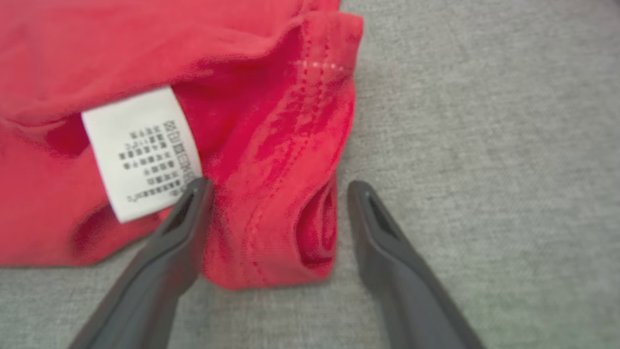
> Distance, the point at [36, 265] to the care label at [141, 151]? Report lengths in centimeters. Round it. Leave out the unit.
6
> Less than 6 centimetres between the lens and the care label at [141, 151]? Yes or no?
No
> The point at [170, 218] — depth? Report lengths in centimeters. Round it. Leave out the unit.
9
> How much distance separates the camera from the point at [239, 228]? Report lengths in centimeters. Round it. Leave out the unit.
9
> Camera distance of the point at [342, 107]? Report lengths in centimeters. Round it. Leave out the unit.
10
